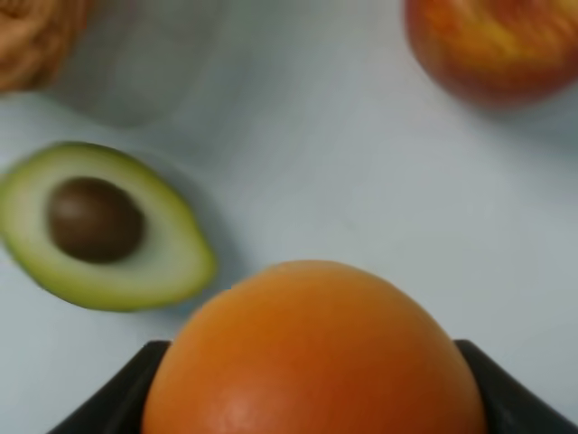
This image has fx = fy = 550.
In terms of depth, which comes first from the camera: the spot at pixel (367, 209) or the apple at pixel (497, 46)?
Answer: The apple at pixel (497, 46)
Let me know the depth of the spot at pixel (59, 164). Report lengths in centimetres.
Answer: 24cm
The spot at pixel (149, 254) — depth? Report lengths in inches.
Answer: 10in
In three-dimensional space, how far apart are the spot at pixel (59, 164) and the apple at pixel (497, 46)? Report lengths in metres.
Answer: 0.18m
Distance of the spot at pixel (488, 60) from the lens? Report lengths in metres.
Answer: 0.20m
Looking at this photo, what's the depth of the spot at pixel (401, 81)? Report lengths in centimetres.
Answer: 26cm
